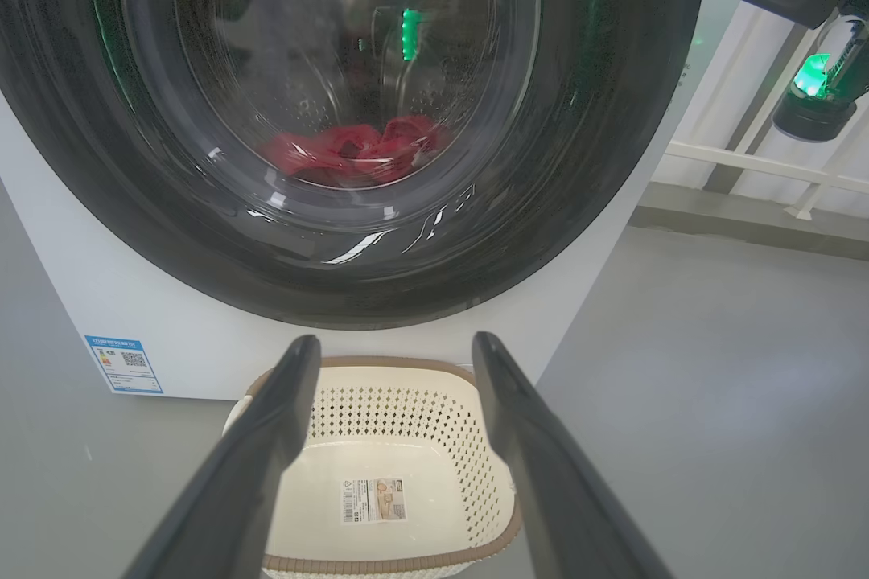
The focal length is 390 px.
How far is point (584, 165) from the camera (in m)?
0.30
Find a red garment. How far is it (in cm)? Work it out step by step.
Pixel: (354, 158)
Endpoints: (276, 166), (446, 143)
Apparent span = √((446 − 276)² + (166 − 143)²) = 172 px
Physical span ≈ 17.8 cm
Depth = focal length × physical span ÷ apparent span = 390 × 17.8 ÷ 172 = 40.4 cm
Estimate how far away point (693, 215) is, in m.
1.25
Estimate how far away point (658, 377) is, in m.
0.75
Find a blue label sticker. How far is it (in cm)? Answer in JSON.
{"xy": [122, 359], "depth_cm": 49.5}
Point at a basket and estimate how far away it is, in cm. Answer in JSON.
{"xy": [397, 439], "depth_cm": 56.3}
